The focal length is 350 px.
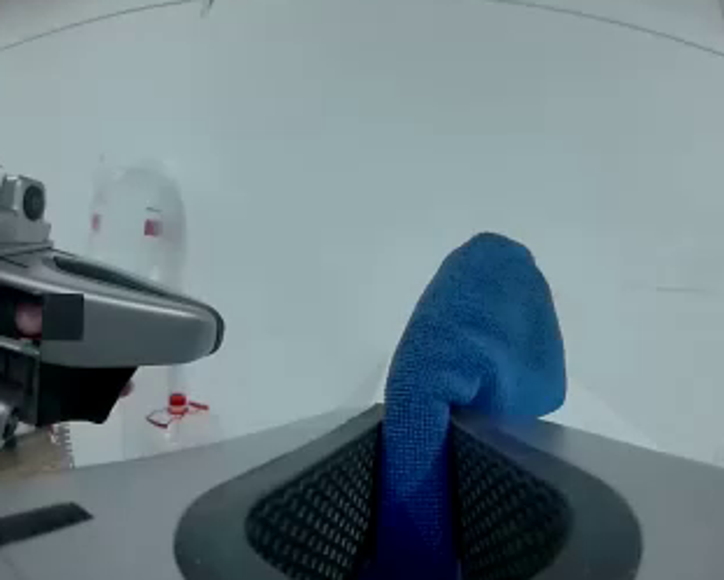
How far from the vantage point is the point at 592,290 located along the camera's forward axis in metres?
1.091

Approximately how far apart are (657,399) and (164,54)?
2.638 metres

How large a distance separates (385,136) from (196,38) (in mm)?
1081

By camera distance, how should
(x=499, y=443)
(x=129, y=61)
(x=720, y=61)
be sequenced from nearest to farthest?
(x=499, y=443) < (x=720, y=61) < (x=129, y=61)

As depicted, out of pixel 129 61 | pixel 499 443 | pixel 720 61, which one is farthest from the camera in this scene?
pixel 129 61

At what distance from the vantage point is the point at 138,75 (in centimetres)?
143.1

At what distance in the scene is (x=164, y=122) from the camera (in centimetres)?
141.1

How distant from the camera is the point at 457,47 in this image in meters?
1.126

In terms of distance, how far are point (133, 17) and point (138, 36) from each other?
0.164 meters

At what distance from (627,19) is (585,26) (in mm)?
230

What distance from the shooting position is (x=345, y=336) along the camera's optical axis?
4.286 feet

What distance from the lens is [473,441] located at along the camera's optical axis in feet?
0.296

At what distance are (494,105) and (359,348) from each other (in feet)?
3.381

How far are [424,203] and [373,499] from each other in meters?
1.178

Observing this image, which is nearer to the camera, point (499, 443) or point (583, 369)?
point (499, 443)

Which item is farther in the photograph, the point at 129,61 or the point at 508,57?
the point at 129,61

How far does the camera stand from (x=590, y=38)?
0.999m

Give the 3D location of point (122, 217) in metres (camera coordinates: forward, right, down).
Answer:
(1.270, -0.949, -0.247)

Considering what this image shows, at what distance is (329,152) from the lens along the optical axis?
1.265 m

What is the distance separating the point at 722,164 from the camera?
3.005ft

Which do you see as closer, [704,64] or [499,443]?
[499,443]

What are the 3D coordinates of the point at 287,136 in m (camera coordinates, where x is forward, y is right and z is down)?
(1.297, -0.307, -0.589)

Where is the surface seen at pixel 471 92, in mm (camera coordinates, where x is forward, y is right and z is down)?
(1130, 395, -736)
